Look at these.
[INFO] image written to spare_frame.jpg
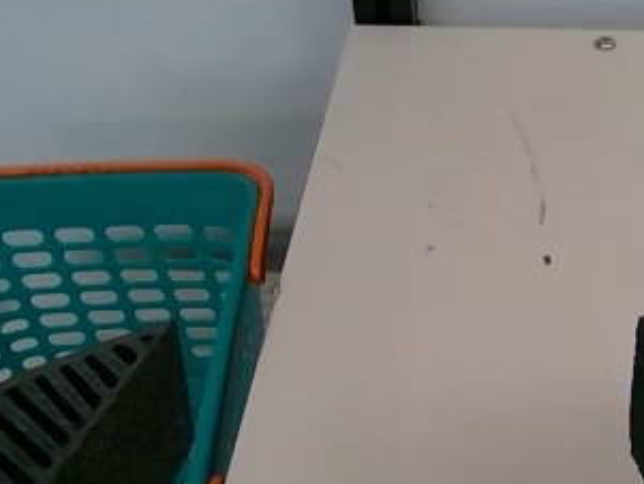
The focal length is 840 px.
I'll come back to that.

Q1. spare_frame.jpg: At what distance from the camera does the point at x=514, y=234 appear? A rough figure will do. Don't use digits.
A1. Forty-one centimetres

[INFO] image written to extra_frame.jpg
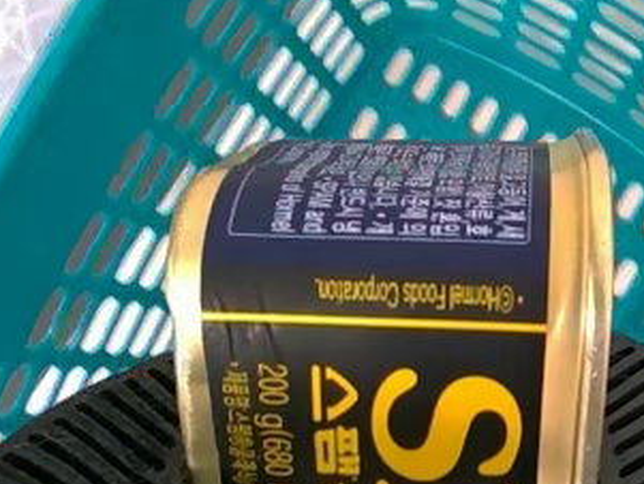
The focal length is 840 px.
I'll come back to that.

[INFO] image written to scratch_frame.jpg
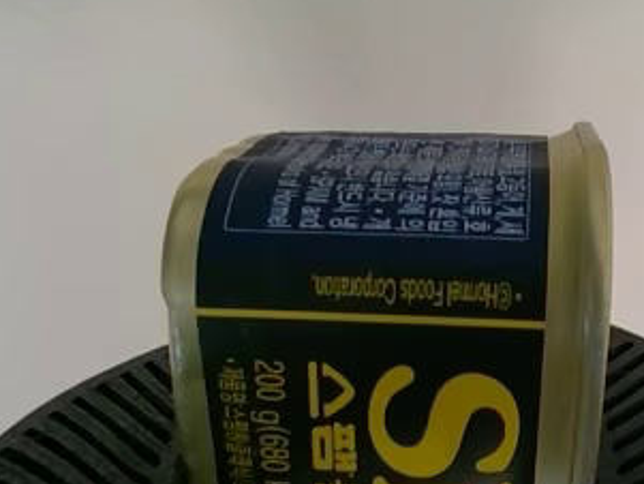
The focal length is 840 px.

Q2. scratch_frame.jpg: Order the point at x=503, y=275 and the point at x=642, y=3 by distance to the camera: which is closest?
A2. The point at x=503, y=275

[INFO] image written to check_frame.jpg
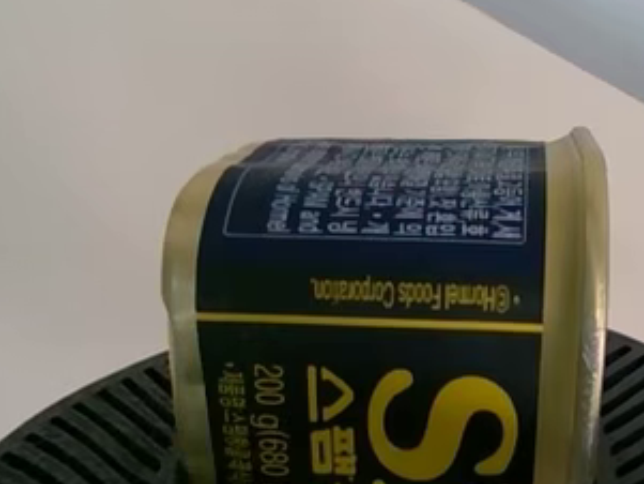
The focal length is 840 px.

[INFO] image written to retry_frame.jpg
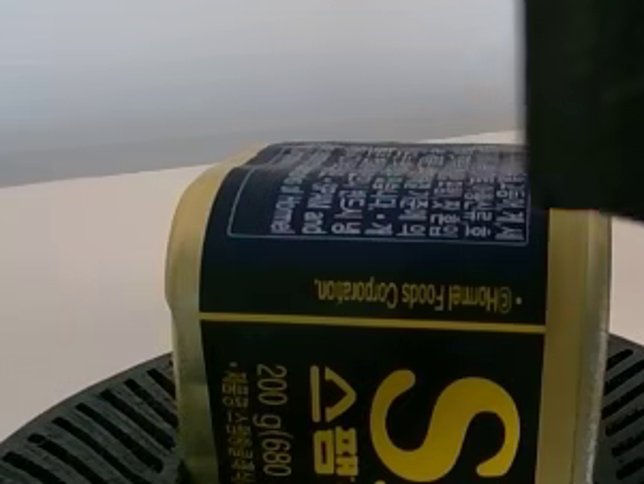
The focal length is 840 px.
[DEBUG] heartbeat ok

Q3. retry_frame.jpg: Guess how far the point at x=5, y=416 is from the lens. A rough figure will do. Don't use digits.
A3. Thirty-three centimetres

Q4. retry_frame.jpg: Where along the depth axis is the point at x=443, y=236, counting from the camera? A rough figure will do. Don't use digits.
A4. Nine centimetres

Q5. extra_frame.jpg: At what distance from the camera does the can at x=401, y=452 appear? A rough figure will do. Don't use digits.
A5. Nine centimetres

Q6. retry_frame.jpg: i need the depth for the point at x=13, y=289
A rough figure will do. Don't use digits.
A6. Thirty-eight centimetres

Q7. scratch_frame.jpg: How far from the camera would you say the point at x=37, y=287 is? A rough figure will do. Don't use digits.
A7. Twenty-one centimetres

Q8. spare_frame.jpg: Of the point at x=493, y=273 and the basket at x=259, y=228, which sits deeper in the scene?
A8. The basket at x=259, y=228

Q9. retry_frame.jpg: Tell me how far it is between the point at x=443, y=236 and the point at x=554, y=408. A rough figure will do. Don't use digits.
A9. Two centimetres

